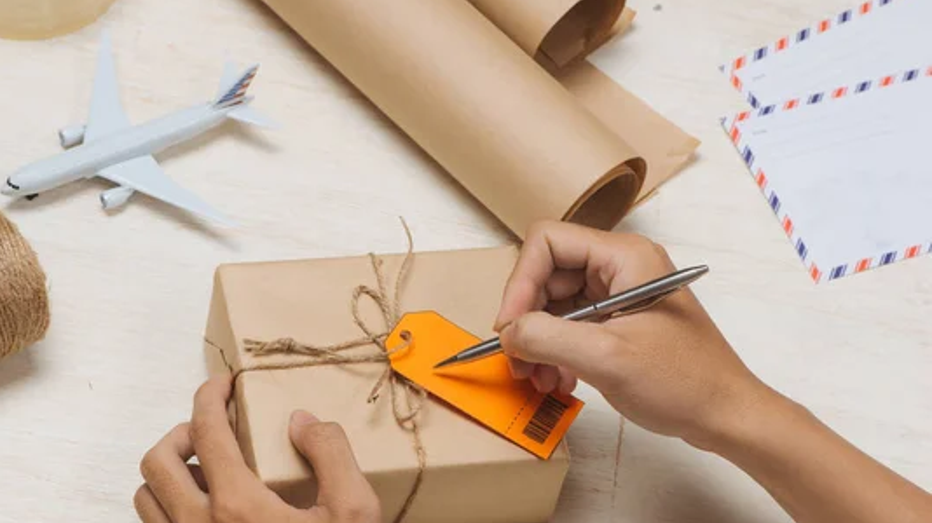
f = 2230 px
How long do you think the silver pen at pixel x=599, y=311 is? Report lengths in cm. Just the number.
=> 13.9
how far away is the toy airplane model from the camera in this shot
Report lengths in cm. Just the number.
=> 119.3
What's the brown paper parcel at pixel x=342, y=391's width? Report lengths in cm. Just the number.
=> 20.2
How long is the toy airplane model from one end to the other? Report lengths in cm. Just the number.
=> 14.2
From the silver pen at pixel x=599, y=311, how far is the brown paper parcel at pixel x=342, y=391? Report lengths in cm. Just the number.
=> 13.1
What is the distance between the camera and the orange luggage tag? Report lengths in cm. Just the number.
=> 110.5
